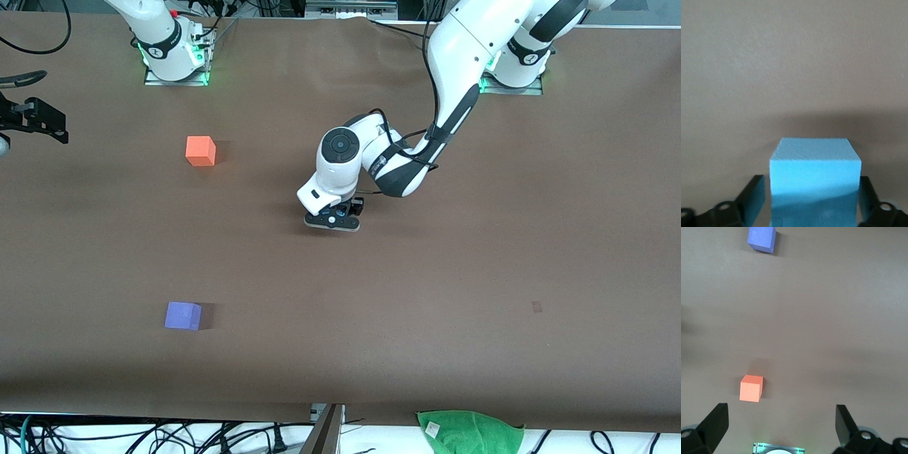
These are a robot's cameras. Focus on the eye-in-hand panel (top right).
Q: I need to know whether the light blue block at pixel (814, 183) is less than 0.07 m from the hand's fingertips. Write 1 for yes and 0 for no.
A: 1
